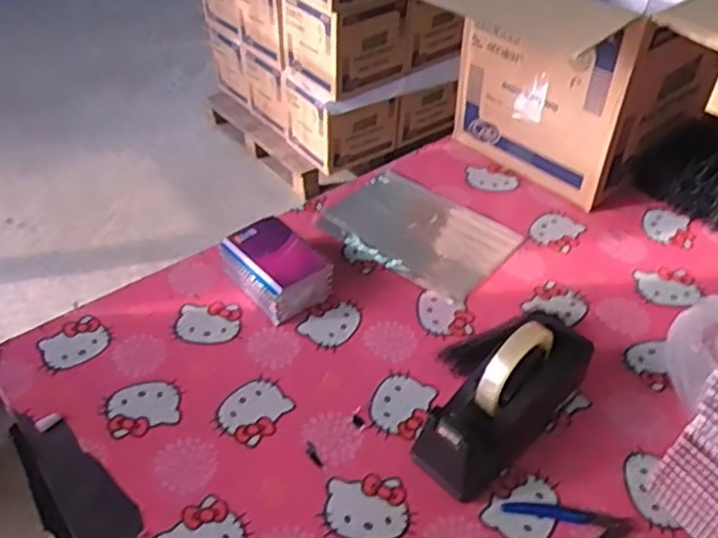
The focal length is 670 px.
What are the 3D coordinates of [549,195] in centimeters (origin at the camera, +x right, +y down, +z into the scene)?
(30.7, -11.8, 107.7)

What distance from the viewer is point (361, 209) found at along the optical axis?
3.603 ft

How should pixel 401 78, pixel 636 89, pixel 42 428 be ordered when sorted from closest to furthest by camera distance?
pixel 42 428 < pixel 636 89 < pixel 401 78

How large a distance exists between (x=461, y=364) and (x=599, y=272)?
0.954 ft

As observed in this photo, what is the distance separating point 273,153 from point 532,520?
7.529 feet

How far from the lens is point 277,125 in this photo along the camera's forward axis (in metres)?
2.817

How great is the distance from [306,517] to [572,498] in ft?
0.899

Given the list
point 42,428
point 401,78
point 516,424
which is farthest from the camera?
point 401,78

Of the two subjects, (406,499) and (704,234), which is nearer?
(406,499)

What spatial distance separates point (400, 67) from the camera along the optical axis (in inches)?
98.08

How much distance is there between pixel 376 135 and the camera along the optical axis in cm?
262.1

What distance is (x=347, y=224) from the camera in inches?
42.78

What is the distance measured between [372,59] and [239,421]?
6.221 ft

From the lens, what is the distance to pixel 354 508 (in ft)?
2.221

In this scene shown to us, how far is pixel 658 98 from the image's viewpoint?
3.236 ft

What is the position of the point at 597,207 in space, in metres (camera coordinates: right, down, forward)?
(0.376, -0.097, 1.054)

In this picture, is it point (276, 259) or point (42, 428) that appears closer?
point (42, 428)

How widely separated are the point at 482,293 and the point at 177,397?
0.422 meters

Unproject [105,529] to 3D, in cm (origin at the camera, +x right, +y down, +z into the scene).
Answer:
(-25.4, 26.0, 66.2)

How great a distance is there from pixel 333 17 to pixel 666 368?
176.2 cm

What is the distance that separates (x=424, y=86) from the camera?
258.2 cm

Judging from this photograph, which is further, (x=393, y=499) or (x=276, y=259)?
(x=276, y=259)

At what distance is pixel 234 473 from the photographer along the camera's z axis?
705mm
